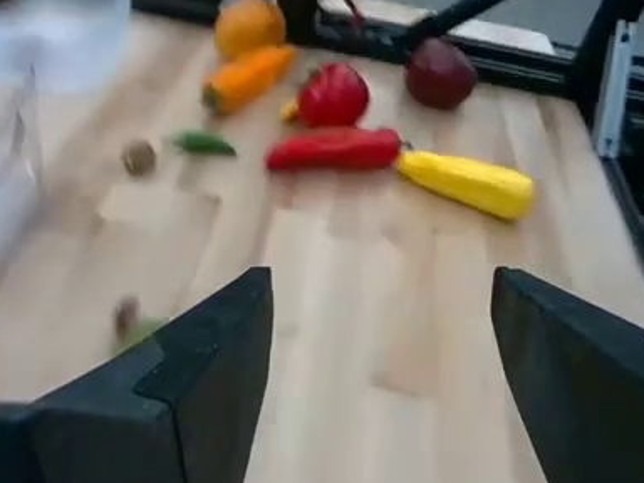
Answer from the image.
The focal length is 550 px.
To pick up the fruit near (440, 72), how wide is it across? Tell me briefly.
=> Around 71 mm, I'd say.
